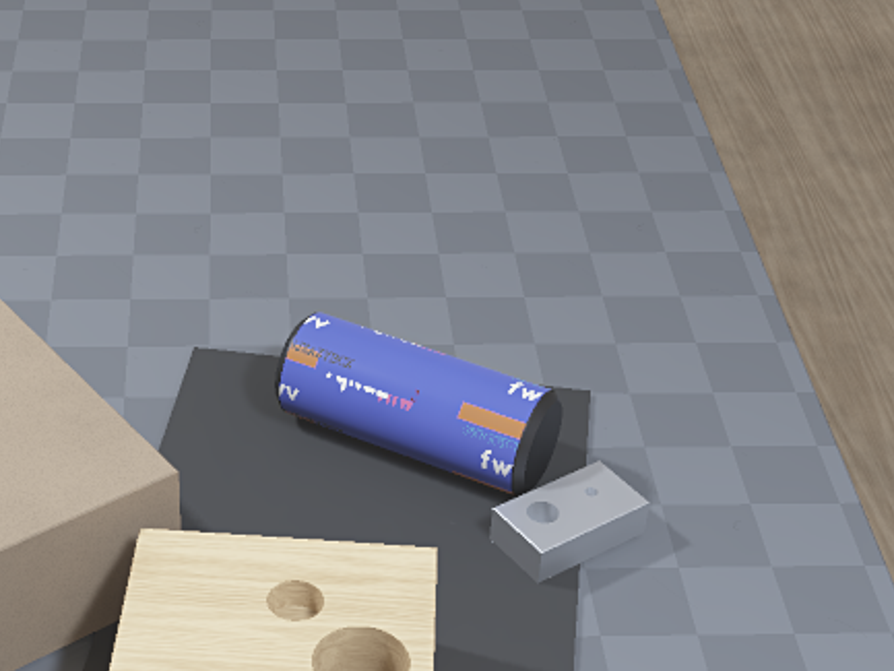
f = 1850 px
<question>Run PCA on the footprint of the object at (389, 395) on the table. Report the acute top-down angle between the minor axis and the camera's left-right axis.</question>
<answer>about 67°</answer>
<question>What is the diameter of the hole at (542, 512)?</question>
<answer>about 1.5 cm</answer>
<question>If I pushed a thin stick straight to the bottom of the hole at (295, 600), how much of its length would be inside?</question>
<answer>about 1.4 cm</answer>
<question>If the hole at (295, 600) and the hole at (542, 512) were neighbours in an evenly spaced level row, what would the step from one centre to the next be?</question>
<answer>about 15.1 cm</answer>
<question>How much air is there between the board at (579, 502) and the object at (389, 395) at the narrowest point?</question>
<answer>about 0.6 cm</answer>
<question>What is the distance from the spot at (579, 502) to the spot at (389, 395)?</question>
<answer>about 10.3 cm</answer>
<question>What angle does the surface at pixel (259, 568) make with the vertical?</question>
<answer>about 90°</answer>
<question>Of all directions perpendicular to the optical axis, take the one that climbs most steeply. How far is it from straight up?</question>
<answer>about 36°</answer>
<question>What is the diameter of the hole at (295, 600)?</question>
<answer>about 2.4 cm</answer>
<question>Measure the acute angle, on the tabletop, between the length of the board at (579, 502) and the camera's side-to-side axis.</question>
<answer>about 37°</answer>
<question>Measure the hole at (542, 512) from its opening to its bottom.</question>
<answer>about 1.2 cm</answer>
